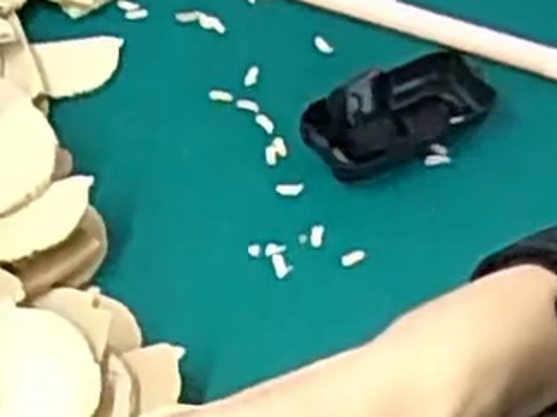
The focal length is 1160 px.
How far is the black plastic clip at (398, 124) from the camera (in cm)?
65.9
